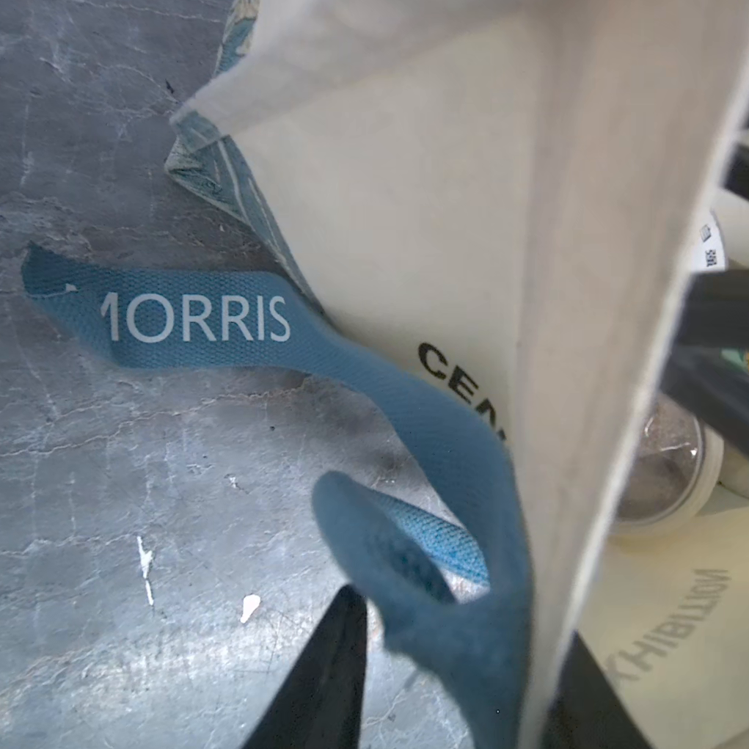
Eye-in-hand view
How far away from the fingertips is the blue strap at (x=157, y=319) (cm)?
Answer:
15.9 cm.
